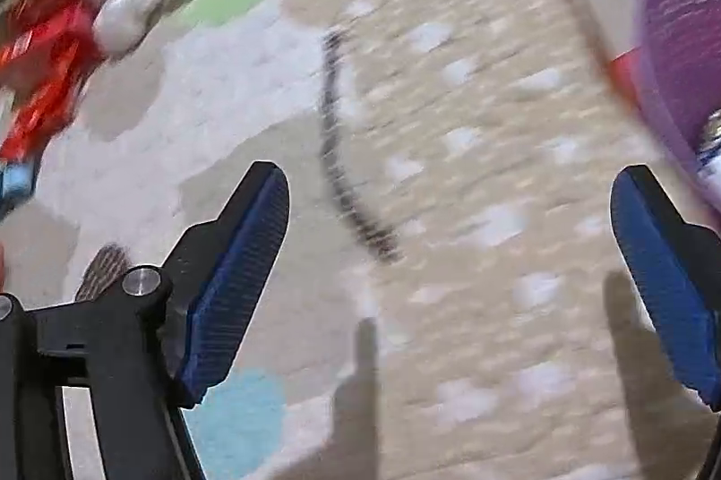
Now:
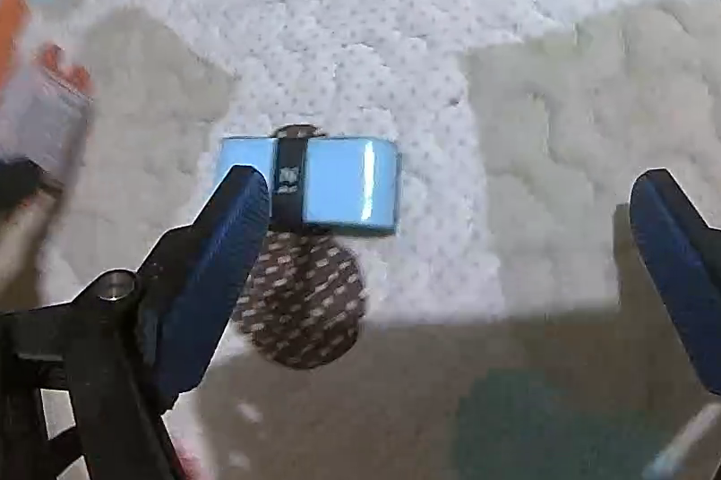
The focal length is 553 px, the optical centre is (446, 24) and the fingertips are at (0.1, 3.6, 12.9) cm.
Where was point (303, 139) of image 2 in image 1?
[110, 253]
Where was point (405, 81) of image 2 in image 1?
[154, 206]
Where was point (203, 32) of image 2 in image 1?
[61, 203]
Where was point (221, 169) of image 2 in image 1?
[76, 283]
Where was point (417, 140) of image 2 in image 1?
[160, 237]
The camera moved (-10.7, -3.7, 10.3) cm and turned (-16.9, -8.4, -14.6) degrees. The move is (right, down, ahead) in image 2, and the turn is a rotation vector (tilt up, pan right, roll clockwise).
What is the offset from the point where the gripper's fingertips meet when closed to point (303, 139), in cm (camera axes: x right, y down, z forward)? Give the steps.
Same point in image 1: (110, 253)
Lens distortion: too large to triangulate
Depth ~ 16.0 cm
Right of the camera ~ -4.3 cm
Down from the camera ~ 3.5 cm
From the fingertips = (right, down, depth) - fingertips = (-4.3, 3.5, 16.0) - (0.1, 3.6, 12.9) = (-4.4, -0.1, 3.1) cm
If I closed now, would that point be between the fingertips? no
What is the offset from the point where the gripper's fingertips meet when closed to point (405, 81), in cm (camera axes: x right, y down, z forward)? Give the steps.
Same point in image 1: (154, 206)
Lens distortion: too large to triangulate
Depth ~ 17.1 cm
Right of the camera = (x - centre x) * depth / focal length = (405 - 446) * 17.1 / 553 = -1.3 cm
Down from the camera = (y - centre y) * depth / focal length = (81 - 24) * 17.1 / 553 = 1.8 cm
From the fingertips = (right, down, depth) - fingertips = (-1.3, 1.8, 17.1) - (0.1, 3.6, 12.9) = (-1.4, -1.8, 4.2) cm
If I closed now, would that point be between the fingertips? no
